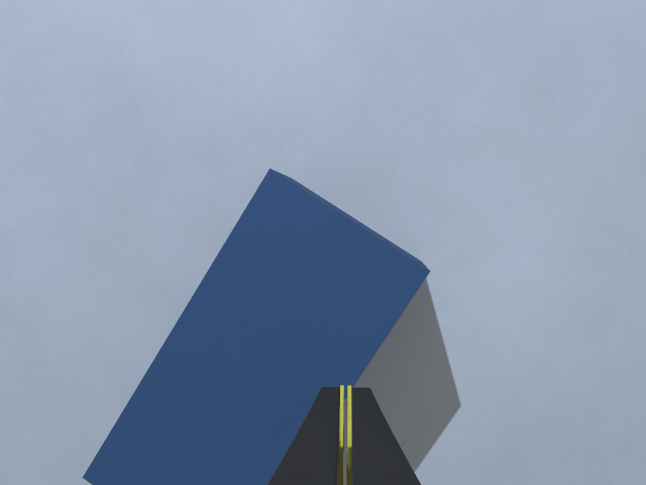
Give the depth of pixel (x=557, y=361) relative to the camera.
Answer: 0.12 metres
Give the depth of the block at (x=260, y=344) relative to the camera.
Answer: 0.11 metres
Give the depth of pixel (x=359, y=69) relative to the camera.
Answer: 0.12 metres
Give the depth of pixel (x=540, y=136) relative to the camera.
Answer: 0.12 metres
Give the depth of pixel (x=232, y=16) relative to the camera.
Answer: 0.13 metres
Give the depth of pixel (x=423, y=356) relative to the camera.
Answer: 0.13 metres
